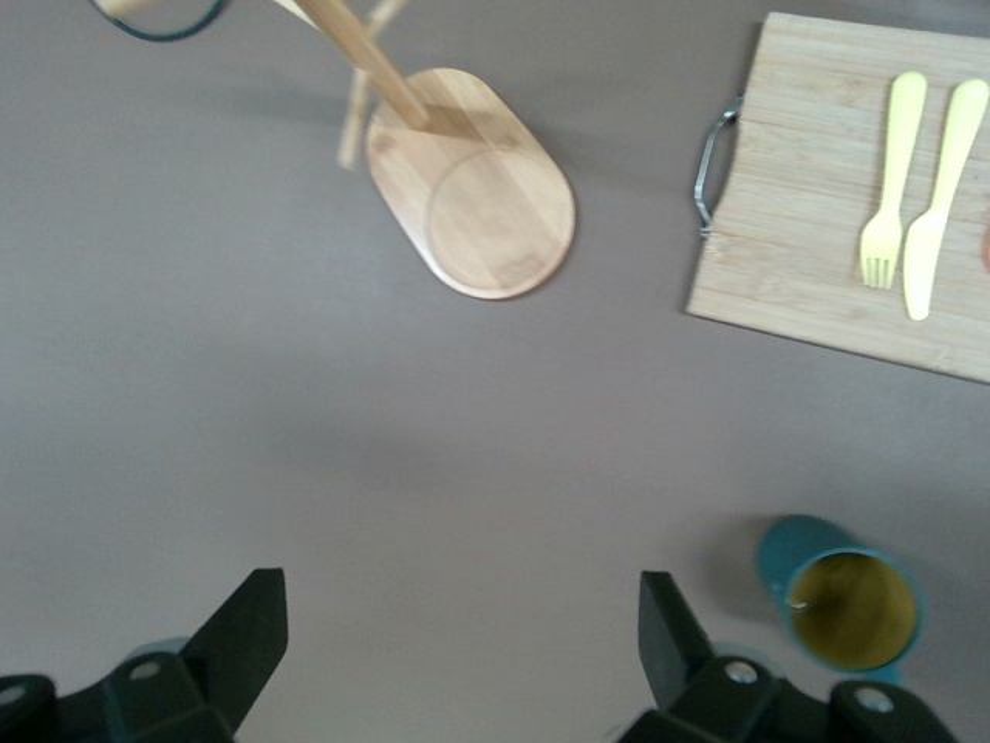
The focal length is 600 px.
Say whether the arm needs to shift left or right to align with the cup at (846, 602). Going by the photo, right.
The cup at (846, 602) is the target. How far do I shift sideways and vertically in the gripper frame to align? Shift 26.8 centimetres right and 12.9 centimetres down.
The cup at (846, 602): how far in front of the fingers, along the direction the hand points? About 26.9 centimetres along the axis.
